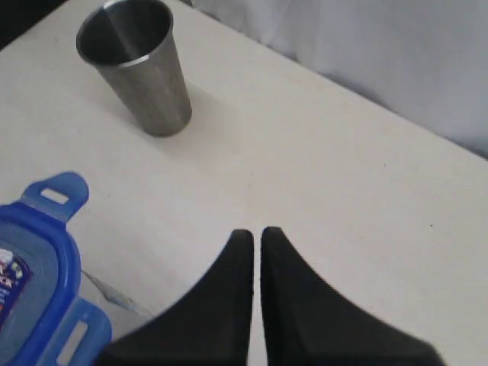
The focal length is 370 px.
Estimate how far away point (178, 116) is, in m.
0.414
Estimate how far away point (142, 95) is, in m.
0.365
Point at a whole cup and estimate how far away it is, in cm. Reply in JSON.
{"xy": [141, 69], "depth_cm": 32.9}
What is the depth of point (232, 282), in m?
0.082
